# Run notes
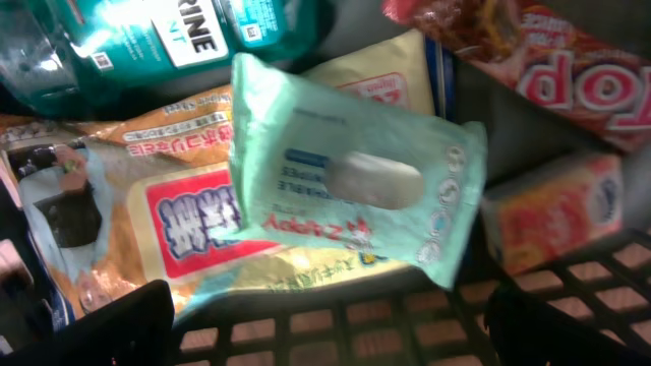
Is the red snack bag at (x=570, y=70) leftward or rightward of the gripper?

right

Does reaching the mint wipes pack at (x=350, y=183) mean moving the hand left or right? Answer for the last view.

right

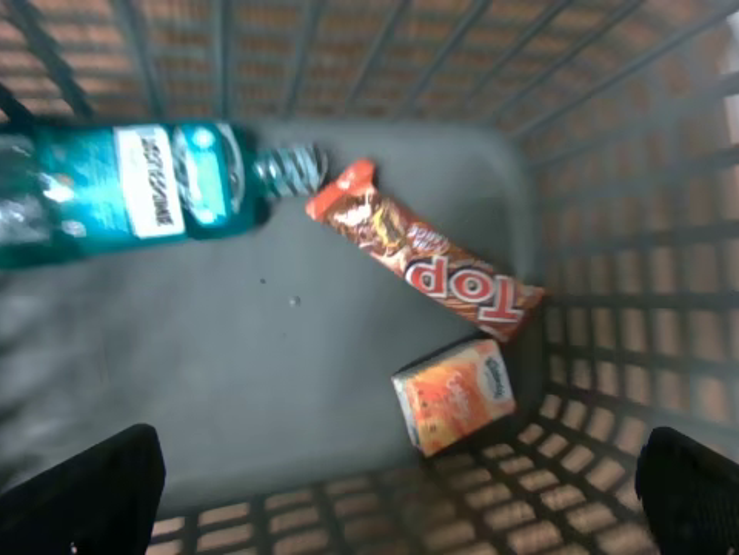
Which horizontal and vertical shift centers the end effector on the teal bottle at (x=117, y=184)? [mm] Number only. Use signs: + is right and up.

[-147, 2]

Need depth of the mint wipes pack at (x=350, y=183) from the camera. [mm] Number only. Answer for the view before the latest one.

146

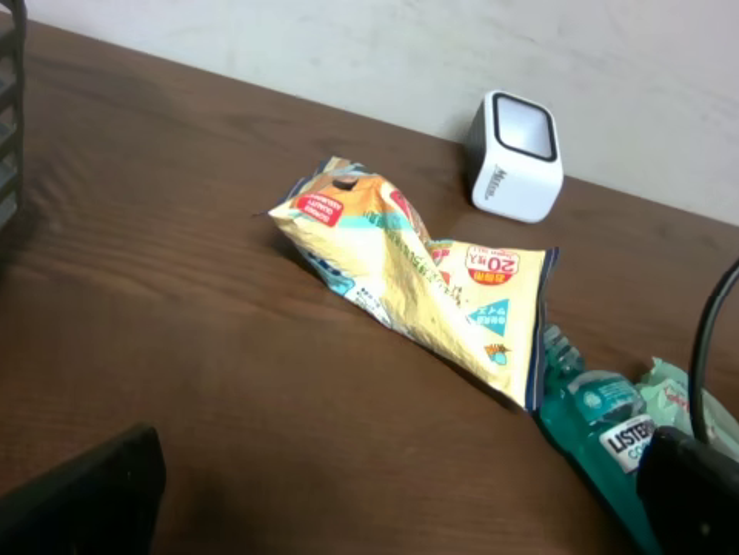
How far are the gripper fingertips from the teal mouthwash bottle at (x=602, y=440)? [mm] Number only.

241

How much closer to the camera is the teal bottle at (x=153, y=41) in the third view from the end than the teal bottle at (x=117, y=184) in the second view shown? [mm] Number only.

128

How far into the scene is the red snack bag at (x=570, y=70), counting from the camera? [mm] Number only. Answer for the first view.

164

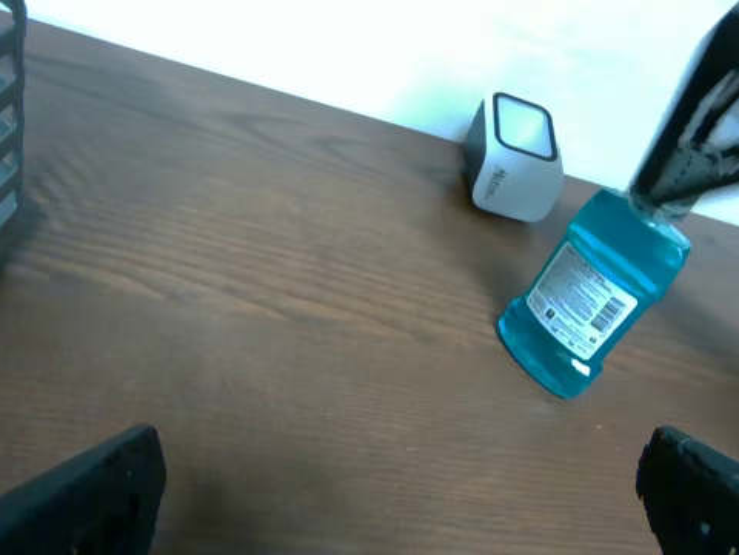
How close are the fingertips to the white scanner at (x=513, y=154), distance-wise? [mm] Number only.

430

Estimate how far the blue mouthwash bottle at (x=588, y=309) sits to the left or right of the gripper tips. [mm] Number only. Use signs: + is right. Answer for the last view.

120

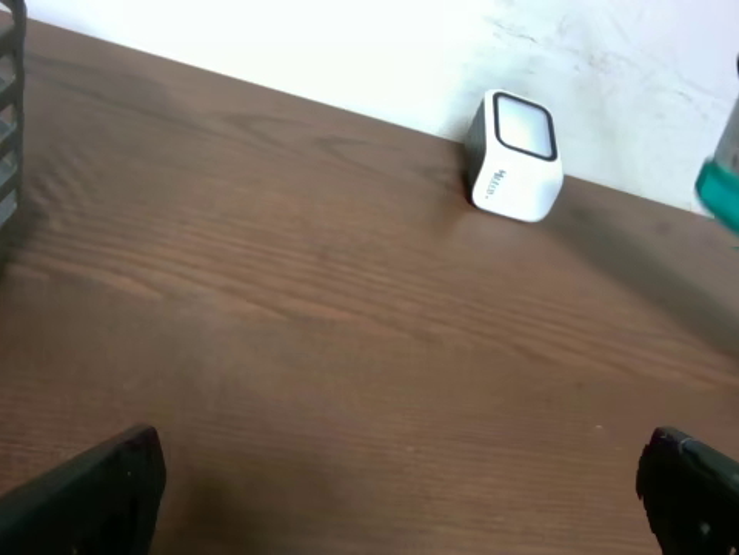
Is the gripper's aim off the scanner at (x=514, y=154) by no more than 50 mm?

Nope.

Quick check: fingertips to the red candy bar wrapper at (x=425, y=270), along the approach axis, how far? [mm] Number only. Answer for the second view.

232

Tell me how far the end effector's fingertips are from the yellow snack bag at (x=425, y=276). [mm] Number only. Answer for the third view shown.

224

